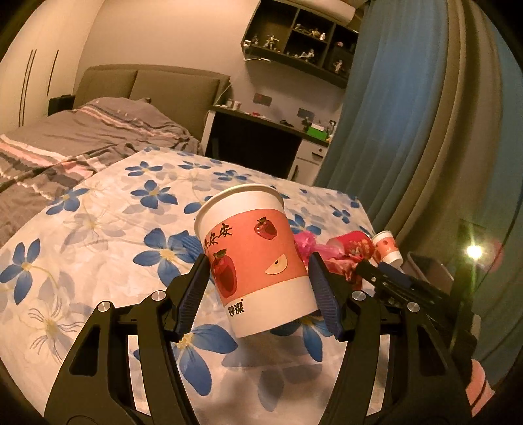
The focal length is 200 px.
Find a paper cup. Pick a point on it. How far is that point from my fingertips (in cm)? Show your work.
Where the fingertips would meet: pixel (258, 260), depth ≈ 13.1 cm
Paper cup: pixel (242, 228), depth ≈ 10.4 cm
Ahead = object depth - fingertip depth = 10.4 - 13.1 = -2.7 cm
Right of the fingertips ≈ -0.8 cm
Down from the fingertips ≈ -2.4 cm
Straight-line distance = √(ahead² + right² + down²) = √((-2.7)² + (-0.8)² + (-2.4)²) = 3.7 cm
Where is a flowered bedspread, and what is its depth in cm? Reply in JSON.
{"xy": [115, 239], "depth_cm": 22.6}
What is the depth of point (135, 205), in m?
0.310
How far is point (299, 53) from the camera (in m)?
1.367
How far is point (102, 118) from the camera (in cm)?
108.4
